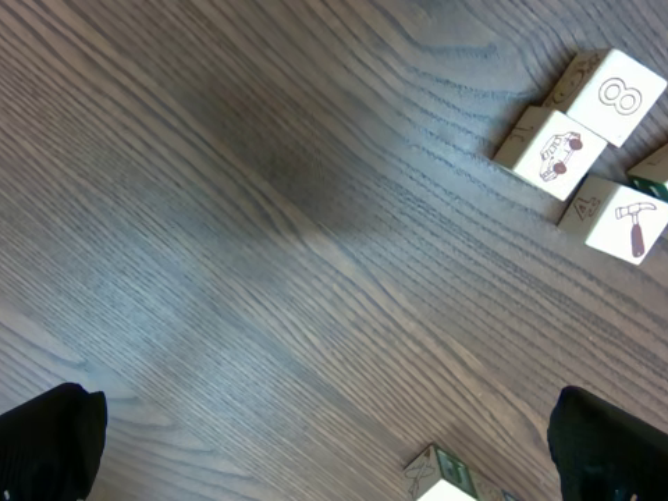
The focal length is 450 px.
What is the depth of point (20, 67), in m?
0.222
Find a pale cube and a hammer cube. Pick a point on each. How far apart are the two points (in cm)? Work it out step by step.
Pale cube: pixel (608, 89), depth: about 18.8 cm
Hammer cube: pixel (614, 217), depth: about 20.7 cm
Difference in the image plane: about 5.4 cm
Depth difference = 20.7 - 18.8 = 1.9 cm
Distance = sqrt(difference in the image plane^2 + depth difference^2) = sqrt(5.4^2 + 1.9^2) = 5.7 cm
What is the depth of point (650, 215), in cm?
20.6
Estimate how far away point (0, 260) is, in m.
0.257
